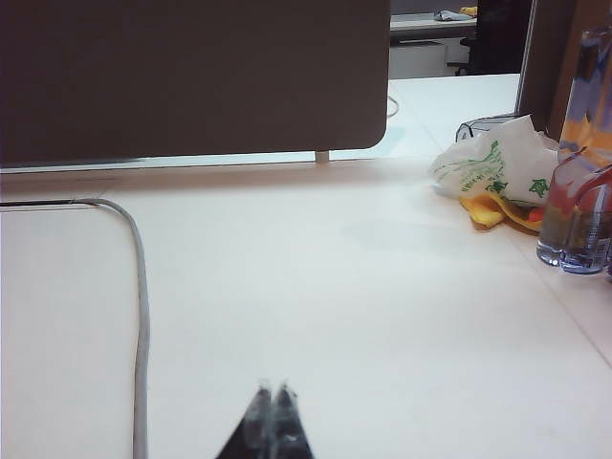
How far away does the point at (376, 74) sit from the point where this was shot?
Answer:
24.1in
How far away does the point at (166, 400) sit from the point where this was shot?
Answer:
11.7in
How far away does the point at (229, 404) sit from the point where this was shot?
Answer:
11.5in
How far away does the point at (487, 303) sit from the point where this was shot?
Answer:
14.5in
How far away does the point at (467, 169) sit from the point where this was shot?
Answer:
20.2in
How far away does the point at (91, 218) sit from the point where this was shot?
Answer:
22.4in
